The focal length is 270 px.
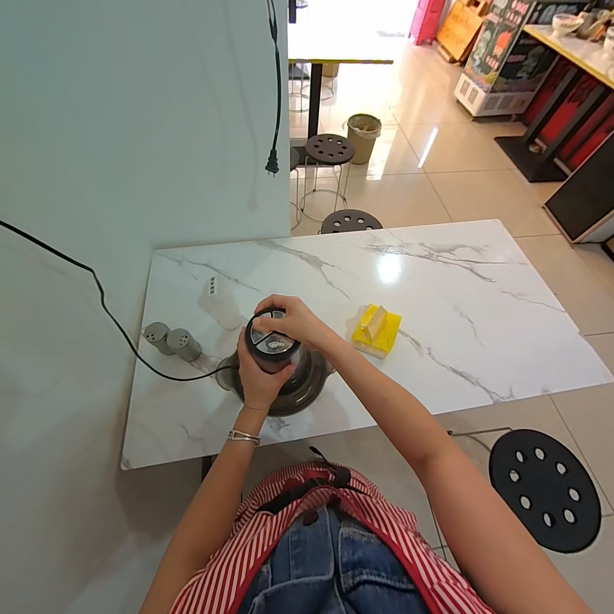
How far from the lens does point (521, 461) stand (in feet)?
2.75

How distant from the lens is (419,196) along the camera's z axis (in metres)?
1.99

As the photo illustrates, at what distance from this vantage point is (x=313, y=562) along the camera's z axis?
0.24m

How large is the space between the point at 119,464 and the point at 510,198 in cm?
277.4

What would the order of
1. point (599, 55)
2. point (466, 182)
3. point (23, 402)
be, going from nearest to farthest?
1. point (23, 402)
2. point (599, 55)
3. point (466, 182)

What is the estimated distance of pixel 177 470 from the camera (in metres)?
0.57

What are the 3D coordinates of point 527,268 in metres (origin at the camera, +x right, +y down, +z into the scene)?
(0.687, -0.118, 0.828)

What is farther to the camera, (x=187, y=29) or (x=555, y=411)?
(x=555, y=411)

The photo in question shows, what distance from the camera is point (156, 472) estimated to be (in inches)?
21.84

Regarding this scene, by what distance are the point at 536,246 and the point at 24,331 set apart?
2.29 metres

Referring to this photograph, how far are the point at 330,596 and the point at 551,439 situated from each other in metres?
1.04

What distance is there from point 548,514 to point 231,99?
1.35m

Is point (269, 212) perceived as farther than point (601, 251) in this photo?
No

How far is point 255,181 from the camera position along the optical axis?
68.5cm

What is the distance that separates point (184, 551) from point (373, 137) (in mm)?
2404

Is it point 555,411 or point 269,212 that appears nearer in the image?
point 269,212

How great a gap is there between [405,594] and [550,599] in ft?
0.30

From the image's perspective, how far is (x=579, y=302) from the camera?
5.337ft

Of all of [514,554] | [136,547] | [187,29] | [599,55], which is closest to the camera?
[514,554]

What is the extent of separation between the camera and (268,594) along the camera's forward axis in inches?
7.22

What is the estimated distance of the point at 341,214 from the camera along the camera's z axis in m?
1.34

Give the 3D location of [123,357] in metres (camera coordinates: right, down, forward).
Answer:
(-0.421, 0.116, 0.612)

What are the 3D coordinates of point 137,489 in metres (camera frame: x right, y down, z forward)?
(-0.352, 0.379, 0.551)
